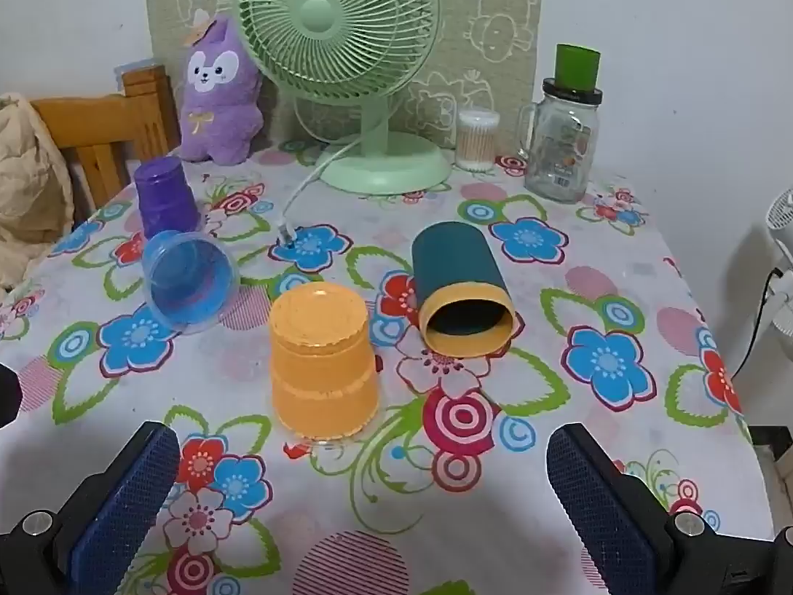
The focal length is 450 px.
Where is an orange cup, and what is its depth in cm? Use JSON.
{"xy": [322, 374], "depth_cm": 23.1}
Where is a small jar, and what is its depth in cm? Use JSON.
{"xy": [476, 128], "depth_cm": 52.8}
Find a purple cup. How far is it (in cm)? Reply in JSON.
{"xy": [169, 207], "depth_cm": 42.2}
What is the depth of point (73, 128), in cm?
66.9
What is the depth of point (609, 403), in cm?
27.5
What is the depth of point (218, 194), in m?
0.528
